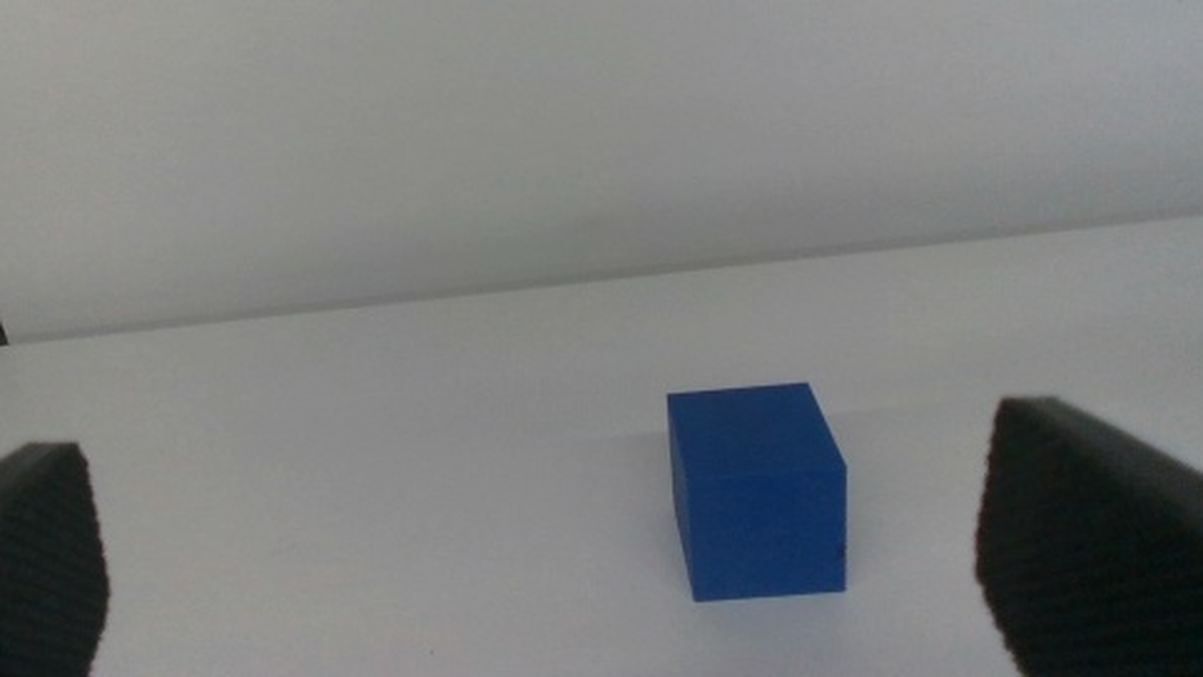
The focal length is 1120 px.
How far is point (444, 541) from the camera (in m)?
0.419
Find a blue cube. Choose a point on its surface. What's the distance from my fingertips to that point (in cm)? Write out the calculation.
Where the fingertips would meet: at (540, 505), depth ≈ 11.9 cm
Blue cube: at (755, 456), depth ≈ 35.9 cm
Forward = object depth - fingertip depth = 35.9 - 11.9 = 24.0 cm
Right of the fingertips ≈ 7.6 cm
Down from the fingertips ≈ 4.2 cm
Distance = √(forward² + right² + down²) = √(24.0² + 7.6² + 4.2²) = 25.5 cm
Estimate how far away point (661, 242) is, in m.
0.643
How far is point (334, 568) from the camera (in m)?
0.412
